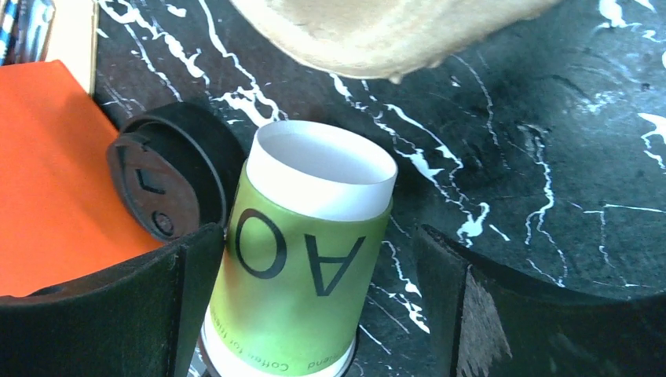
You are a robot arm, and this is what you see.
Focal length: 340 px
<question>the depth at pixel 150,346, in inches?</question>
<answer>Estimated at 3.6 in.</answer>
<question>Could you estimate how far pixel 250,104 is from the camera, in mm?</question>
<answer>The camera is 187 mm from pixel 250,104.</answer>
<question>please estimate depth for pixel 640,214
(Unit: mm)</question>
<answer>That's 132 mm.</answer>
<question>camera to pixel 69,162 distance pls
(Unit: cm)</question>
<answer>Depth: 21.0 cm.</answer>
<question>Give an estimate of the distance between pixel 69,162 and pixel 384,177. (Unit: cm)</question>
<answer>Close to 20.1 cm.</answer>
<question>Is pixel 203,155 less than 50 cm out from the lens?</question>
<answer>Yes</answer>
